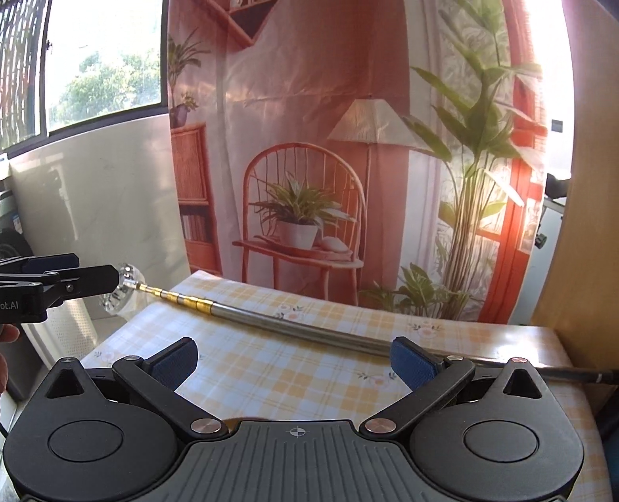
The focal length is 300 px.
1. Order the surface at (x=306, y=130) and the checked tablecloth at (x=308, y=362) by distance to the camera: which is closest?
The checked tablecloth at (x=308, y=362)
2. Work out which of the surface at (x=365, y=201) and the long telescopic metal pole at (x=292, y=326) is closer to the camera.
The long telescopic metal pole at (x=292, y=326)
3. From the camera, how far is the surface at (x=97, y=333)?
About 1197 mm
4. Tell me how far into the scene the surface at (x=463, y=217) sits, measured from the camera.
About 704 mm
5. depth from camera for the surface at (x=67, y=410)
About 45 mm
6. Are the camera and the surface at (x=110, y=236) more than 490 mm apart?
Yes
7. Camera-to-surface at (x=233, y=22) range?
About 715 mm
